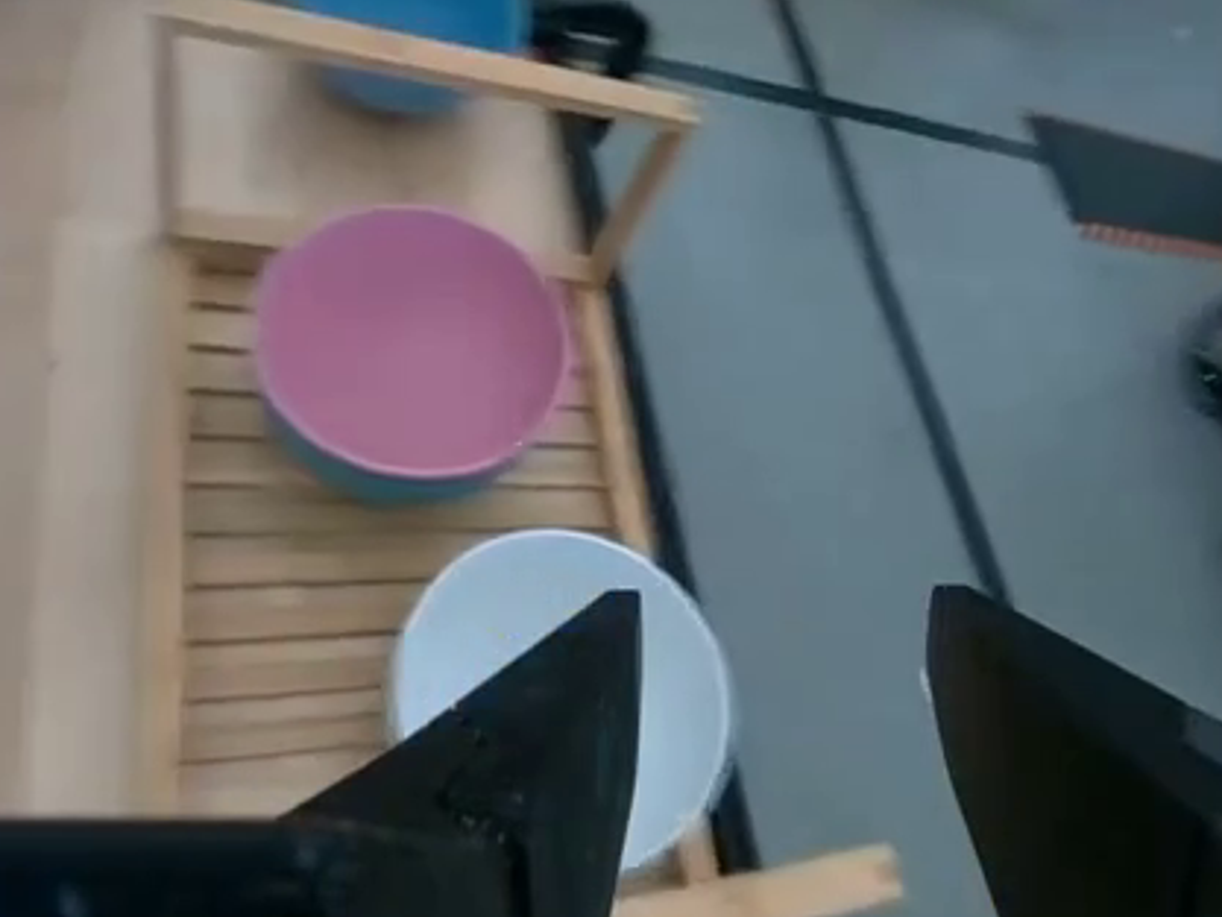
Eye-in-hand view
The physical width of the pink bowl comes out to 0.146 m.
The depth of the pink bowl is 0.496 m.
